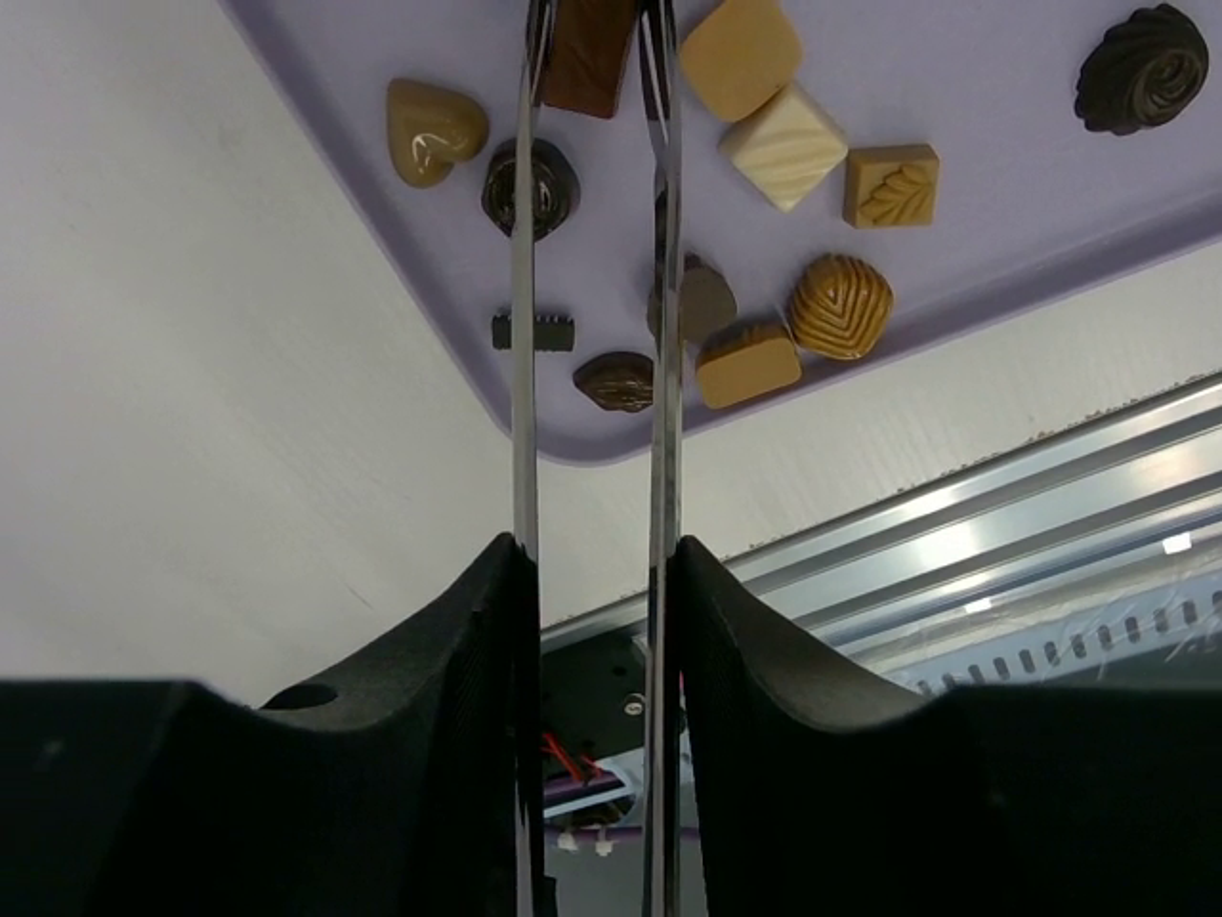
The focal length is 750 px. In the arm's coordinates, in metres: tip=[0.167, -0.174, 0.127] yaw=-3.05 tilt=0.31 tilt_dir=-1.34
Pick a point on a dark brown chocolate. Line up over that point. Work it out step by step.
Dark brown chocolate: pixel (617, 381)
Spot straight below the gripper: (614, 326)
Gap right in the picture ≈ 0.001 m
Gap up in the picture ≈ -0.016 m
Picture right, in the arm's axes = (cos(yaw), sin(yaw)) = (cos(-3.05), sin(-3.05)) = (-0.996, -0.091)
Picture up, in the arm's axes = (-sin(yaw), cos(yaw)) = (0.091, -0.996)
Move = gap right × picture right + gap up × picture up = 0.001 × (-0.996, -0.091) + (-0.016) × (0.091, -0.996) = (-0.002, 0.016) m
Goal = tip + move = (0.167, -0.174) + (-0.002, 0.016) = (0.165, -0.158) m
Distance to move = √((-0.002)² + 0.016²) = 0.016 m
Lined up before moving (within 0.02 m)? 0.016 < 0.02, so yes
